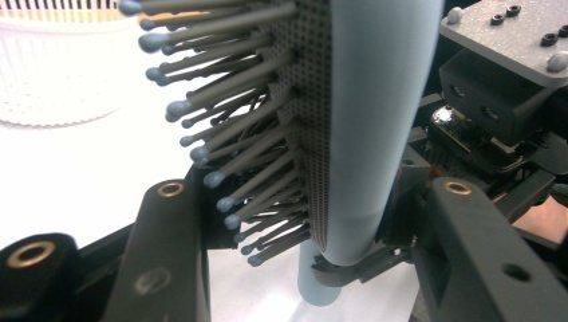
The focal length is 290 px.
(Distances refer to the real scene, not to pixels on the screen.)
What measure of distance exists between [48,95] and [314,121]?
260 millimetres

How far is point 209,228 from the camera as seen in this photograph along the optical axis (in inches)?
3.33

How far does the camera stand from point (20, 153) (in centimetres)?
22.6

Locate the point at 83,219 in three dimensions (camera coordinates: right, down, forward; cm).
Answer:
(-14.4, 4.1, 20.7)

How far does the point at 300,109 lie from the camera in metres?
0.068

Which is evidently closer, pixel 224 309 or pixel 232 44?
pixel 232 44

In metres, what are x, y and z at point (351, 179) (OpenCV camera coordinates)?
(0.016, 0.004, 0.071)

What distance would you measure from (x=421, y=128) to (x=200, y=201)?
139 mm

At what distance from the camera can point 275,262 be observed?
236 millimetres

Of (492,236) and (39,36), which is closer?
(492,236)

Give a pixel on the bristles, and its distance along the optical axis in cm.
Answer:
[221, 154], 7.5 cm

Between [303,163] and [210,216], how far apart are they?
3.1 centimetres

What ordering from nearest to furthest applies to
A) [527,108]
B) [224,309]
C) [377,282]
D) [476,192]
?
[476,192] < [527,108] < [224,309] < [377,282]

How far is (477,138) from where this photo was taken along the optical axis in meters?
0.147

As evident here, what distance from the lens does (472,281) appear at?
2.18 inches

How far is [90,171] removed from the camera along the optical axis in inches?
9.29

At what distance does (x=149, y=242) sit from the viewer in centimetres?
6.1

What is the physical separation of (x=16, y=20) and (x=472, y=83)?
0.892 feet
